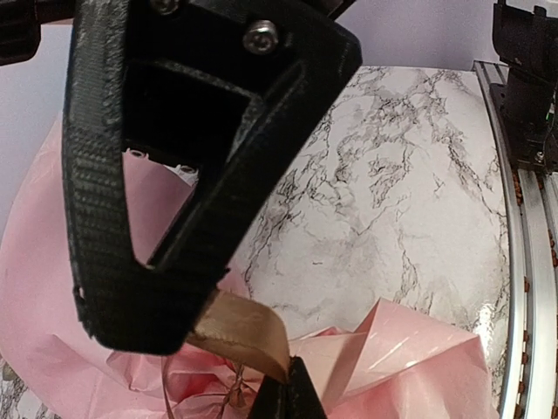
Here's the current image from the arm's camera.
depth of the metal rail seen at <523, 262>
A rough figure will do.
~17 cm
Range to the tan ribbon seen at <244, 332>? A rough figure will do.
~7 cm
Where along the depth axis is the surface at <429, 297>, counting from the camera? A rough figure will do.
~18 cm
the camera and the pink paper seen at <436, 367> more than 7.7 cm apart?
yes
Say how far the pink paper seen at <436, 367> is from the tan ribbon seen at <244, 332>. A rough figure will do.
~8 cm
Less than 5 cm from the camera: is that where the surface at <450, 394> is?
no
